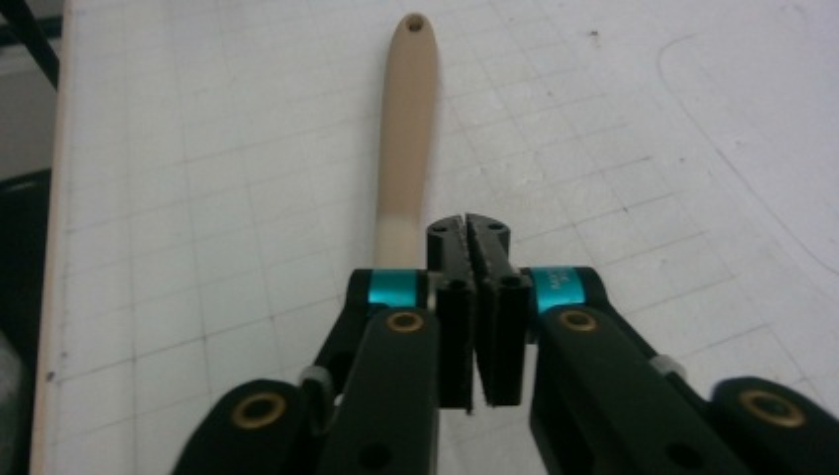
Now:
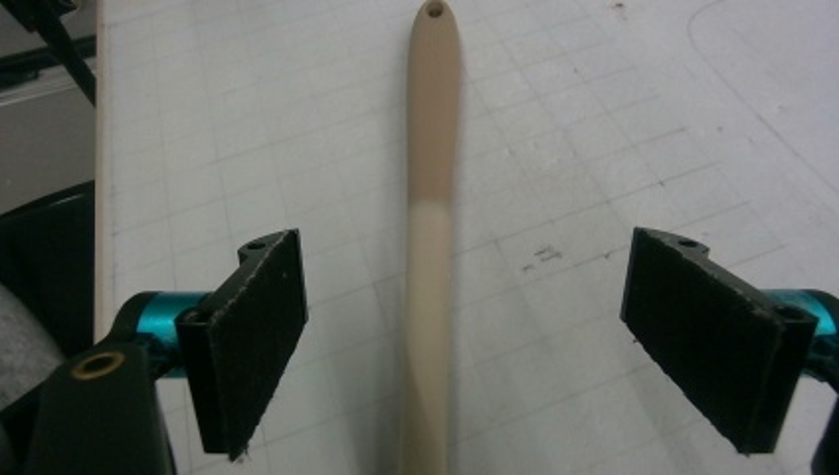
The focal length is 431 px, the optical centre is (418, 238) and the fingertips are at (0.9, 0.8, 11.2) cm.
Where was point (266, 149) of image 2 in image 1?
[236, 152]
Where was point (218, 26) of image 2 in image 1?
[194, 23]
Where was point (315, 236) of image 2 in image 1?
[282, 245]
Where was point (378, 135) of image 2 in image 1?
[352, 145]
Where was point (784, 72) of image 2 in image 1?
[743, 109]
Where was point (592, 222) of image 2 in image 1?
[557, 244]
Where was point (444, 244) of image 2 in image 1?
[410, 259]
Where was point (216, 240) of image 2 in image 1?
[179, 244]
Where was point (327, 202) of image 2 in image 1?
[296, 211]
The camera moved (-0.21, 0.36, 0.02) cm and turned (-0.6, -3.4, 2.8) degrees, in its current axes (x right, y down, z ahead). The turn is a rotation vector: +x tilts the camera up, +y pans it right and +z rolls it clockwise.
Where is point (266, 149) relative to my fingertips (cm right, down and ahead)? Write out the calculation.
In image 1: (236, 152)
Lens distortion: small
With the camera's turn undone = (236, 152) rotated by (0.6, 3.4, -2.8) degrees = (261, 158)
Parallax in y = 158 - 149 = 9 px, too small to triangulate
Estimated depth ≈ 18.3 cm
Right of the camera = (x - centre x) × depth / focal length = (266 - 418) × 18.3 / 431 = -6.5 cm
Down from the camera = (y - centre y) × depth / focal length = (149 - 238) × 18.3 / 431 = -3.8 cm
From the fingertips = (right, down, depth) - fingertips = (-6.5, -3.8, 18.3) - (0.9, 0.8, 11.2) = (-7.4, -4.6, 7.1) cm
Between the fingers? no
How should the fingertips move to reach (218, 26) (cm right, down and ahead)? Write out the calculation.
In image 1: (194, 23)
Lens distortion: small
With the camera's turn undone = (194, 23) rotated by (0.6, 3.4, -2.8) degrees = (215, 34)
Parallax in y = 34 - 26 = 8 px, too small to triangulate
Estimated depth ≈ 22.2 cm
Right of the camera = (x - centre x) × depth / focal length = (218 - 418) × 22.2 / 431 = -10.3 cm
Down from the camera = (y - centre y) × depth / focal length = (26 - 238) × 22.2 / 431 = -10.9 cm
From the fingertips = (right, down, depth) - fingertips = (-10.3, -10.9, 22.2) - (0.9, 0.8, 11.2) = (-11.2, -11.7, 11.0) cm
Between the fingers? no
